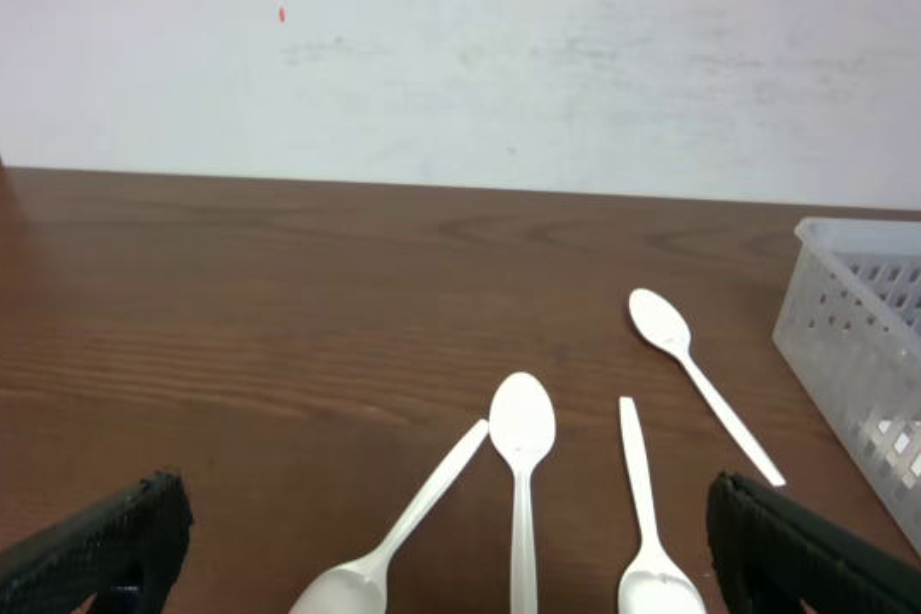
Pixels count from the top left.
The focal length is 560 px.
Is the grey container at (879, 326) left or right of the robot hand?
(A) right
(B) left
A

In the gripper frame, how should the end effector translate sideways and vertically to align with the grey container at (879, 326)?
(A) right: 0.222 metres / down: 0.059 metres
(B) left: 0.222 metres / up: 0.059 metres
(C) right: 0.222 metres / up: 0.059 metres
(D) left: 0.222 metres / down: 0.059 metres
A

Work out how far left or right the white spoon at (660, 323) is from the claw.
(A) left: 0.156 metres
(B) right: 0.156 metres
B

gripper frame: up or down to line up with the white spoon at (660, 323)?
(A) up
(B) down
B

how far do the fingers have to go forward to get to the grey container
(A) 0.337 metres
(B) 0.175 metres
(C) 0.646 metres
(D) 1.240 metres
B

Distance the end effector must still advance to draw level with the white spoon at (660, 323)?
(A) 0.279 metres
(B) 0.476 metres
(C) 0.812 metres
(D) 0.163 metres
A

